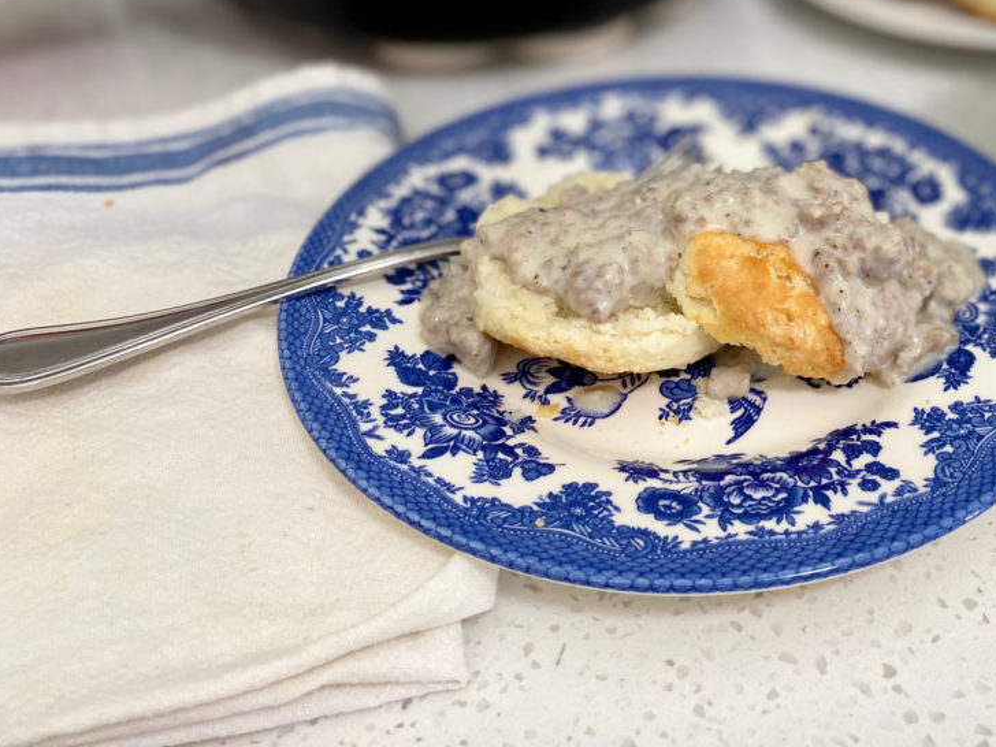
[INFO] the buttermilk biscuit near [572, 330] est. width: 59 millimetres
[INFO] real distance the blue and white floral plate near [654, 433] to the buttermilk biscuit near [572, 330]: 33 millimetres
